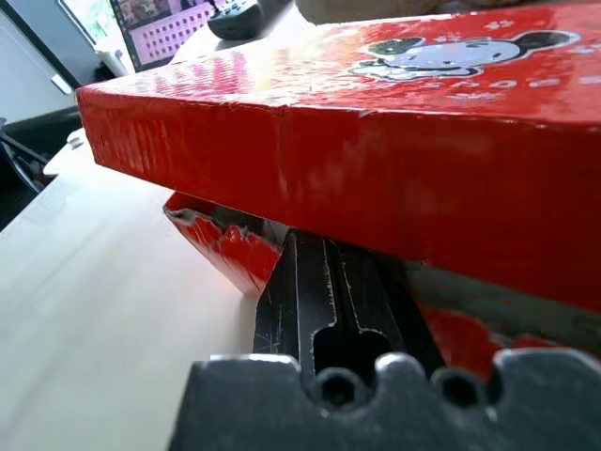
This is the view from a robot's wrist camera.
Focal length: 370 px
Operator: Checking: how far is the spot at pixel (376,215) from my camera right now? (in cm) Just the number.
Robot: 7.0
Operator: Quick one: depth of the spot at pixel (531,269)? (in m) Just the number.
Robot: 0.065
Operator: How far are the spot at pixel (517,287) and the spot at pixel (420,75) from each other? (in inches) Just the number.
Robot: 1.9
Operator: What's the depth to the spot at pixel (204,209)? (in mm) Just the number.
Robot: 146
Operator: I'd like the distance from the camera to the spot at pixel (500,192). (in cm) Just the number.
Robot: 6.2
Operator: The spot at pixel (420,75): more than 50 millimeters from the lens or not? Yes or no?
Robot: Yes
